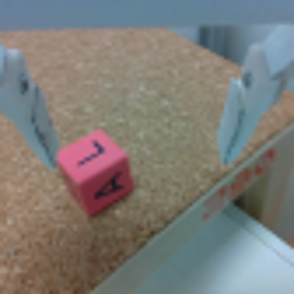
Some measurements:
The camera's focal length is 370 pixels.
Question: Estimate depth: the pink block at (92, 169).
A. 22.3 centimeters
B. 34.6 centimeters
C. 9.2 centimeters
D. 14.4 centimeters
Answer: A.

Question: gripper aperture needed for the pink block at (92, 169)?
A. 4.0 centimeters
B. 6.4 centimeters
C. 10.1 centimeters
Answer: A.

